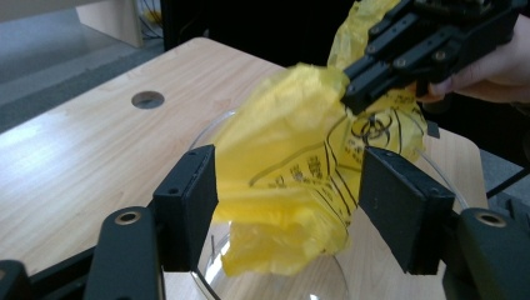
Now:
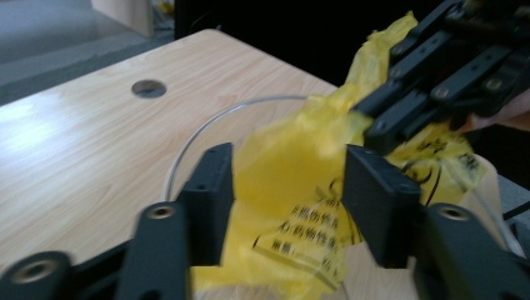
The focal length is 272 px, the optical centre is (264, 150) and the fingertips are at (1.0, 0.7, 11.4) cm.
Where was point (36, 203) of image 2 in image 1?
[58, 213]
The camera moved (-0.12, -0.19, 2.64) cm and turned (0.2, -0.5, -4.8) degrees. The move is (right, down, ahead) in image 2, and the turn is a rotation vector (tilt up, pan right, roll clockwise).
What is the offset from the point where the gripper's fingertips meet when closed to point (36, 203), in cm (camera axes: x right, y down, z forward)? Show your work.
In image 1: (58, 213)
Lens distortion: small
With the camera's turn undone = (58, 213) rotated by (-0.2, 0.5, 4.8) degrees = (57, 196)
Shift in x = 57 - 36 = 21 px
Pixels from centre = 57 - 264 = -207 px
Depth = (focal length * move right - pixels from centre * move ahead) / shift = (272 * (-0.12) - (-207) * 2.64) / 21 = (-32.64 - (-546.48)) / 21 = 513.84 / 21 = 24.5 cm
Right of the camera: about -20.8 cm
Down from the camera: about 4.8 cm
From the fingertips = (right, down, depth) - fingertips = (-20.8, 4.8, 24.5) - (1.0, 0.7, 11.4) = (-21.8, 4.1, 13.1) cm
Between the fingers? no
